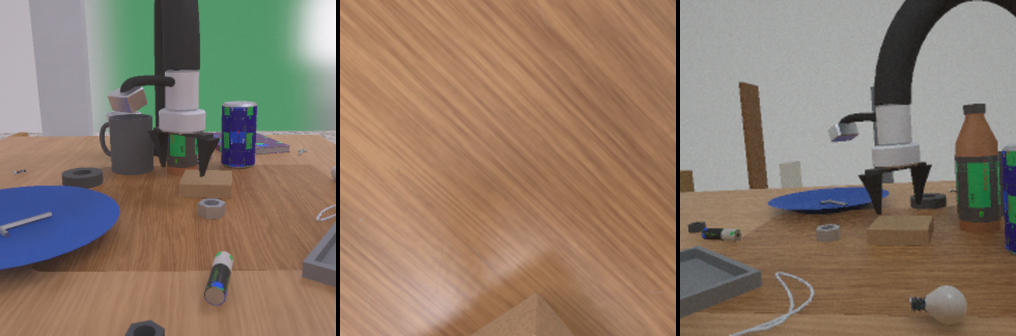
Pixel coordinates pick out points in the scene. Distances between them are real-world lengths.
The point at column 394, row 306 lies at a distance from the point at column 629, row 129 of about 84 millimeters.
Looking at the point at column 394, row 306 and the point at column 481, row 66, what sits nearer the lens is the point at column 481, row 66.
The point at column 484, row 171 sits 149 millimeters from the camera.
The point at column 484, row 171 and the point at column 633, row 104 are 42 millimeters apart.
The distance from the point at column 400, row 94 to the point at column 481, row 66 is 22 millimeters.
